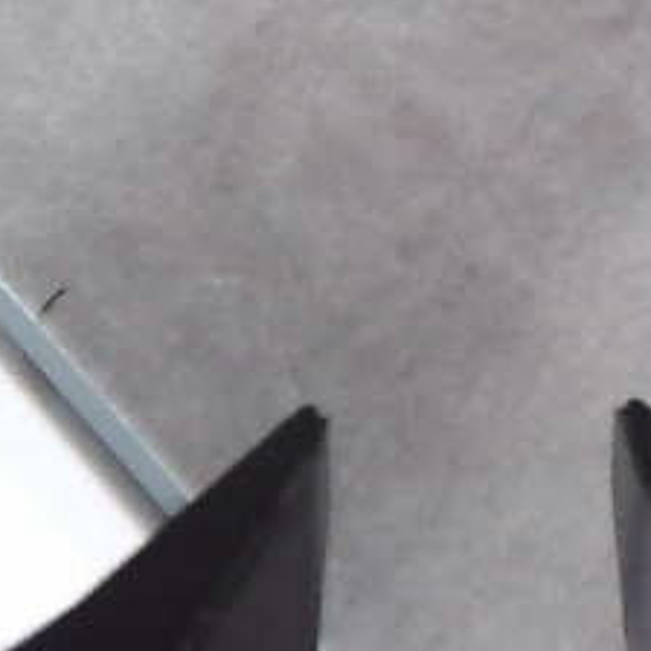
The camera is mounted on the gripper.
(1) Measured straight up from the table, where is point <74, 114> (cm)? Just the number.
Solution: 0.0
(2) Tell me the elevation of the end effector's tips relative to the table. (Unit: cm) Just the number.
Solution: 16.9
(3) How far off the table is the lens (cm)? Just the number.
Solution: 28.9
